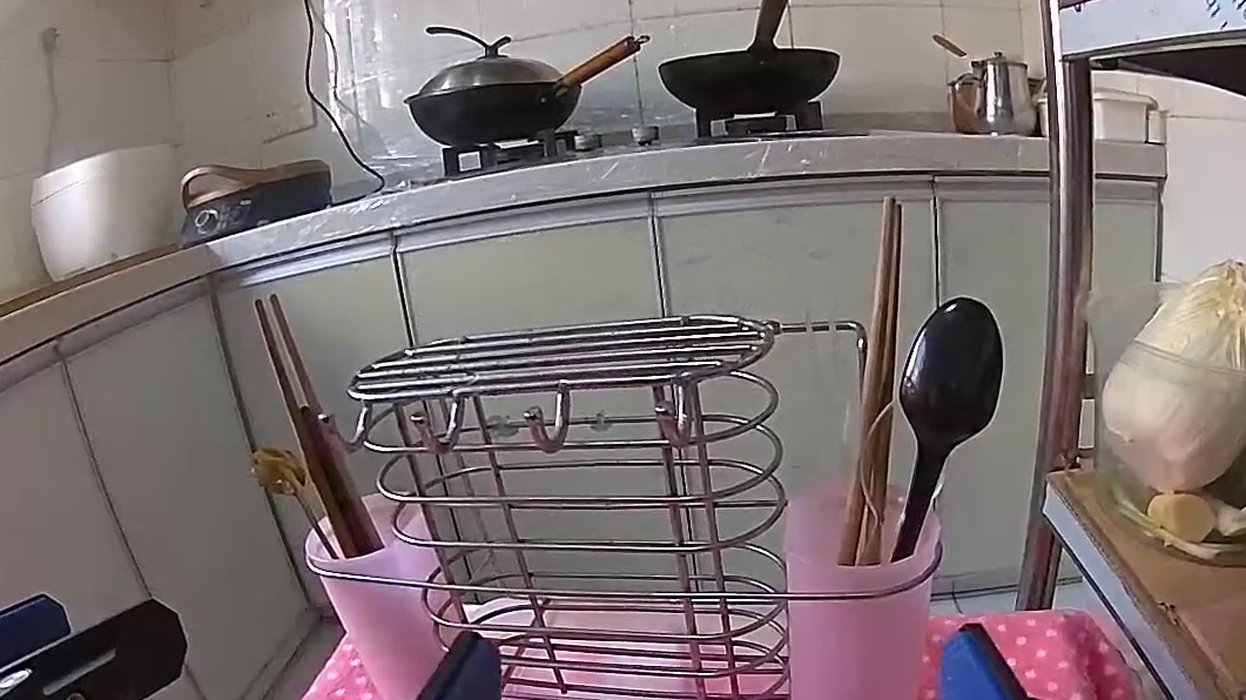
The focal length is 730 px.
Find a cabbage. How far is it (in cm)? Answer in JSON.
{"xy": [1177, 410], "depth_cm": 40.8}
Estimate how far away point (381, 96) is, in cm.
139.0
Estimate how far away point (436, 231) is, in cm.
97.9
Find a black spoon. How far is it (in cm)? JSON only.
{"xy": [955, 363], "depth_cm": 24.8}
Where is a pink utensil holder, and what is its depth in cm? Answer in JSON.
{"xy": [857, 623], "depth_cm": 24.8}
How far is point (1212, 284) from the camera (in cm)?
44.6
